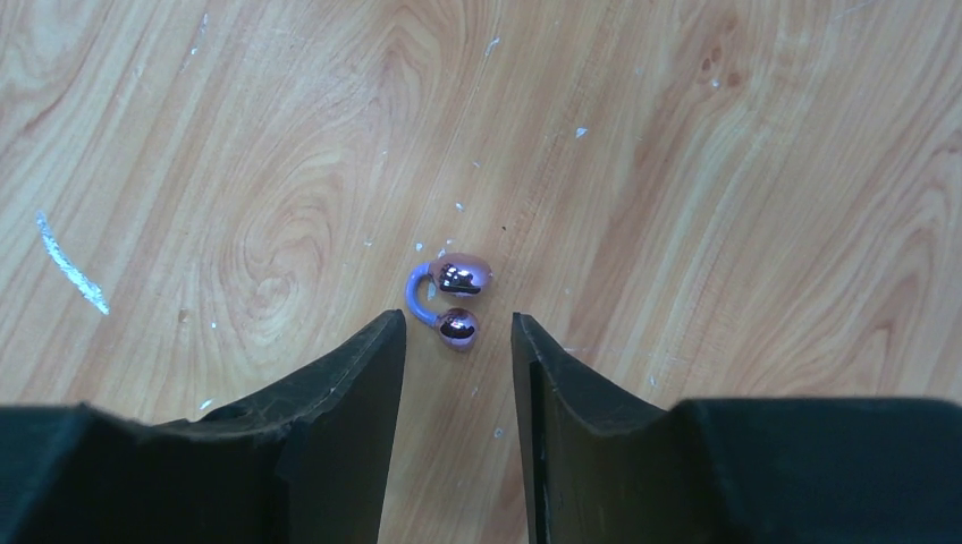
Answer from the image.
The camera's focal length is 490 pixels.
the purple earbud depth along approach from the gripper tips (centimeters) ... 1.4
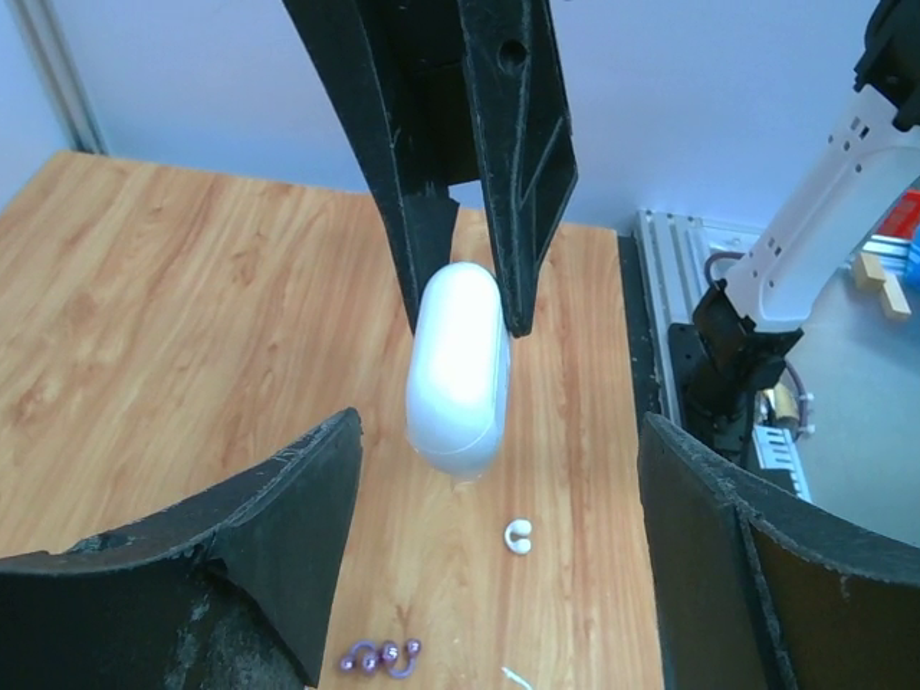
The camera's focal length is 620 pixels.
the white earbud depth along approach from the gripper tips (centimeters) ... 13.3
